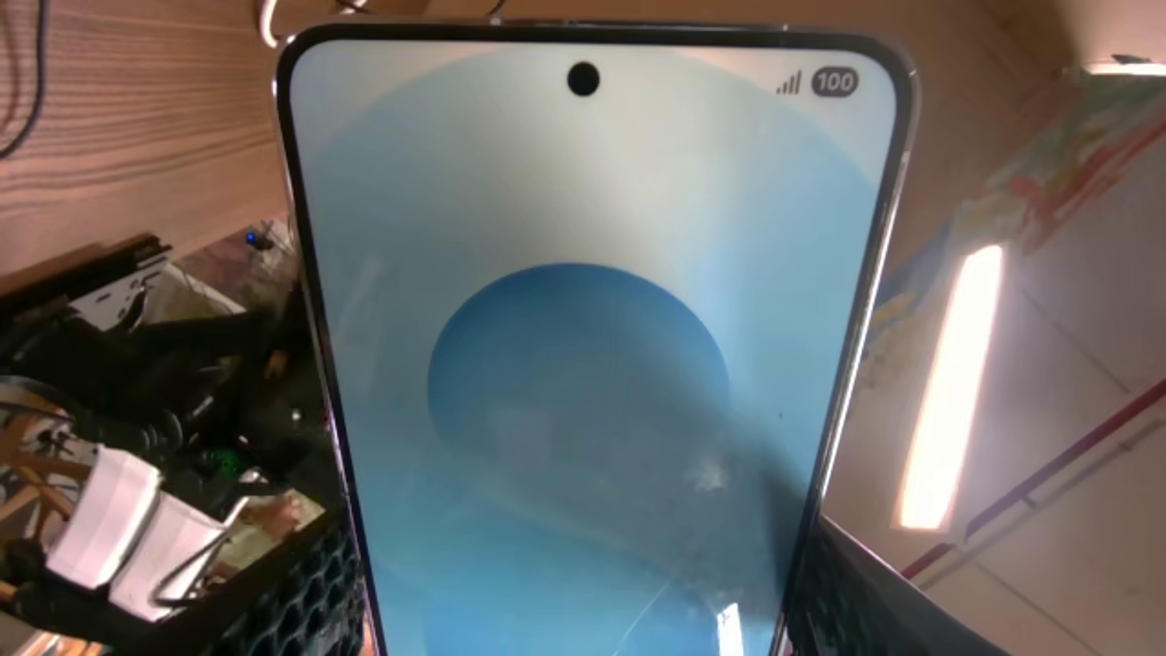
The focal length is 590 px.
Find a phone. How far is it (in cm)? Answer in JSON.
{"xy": [593, 194], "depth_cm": 6.6}
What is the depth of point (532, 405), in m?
0.08
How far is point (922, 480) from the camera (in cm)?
188.7
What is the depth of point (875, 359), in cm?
258.9
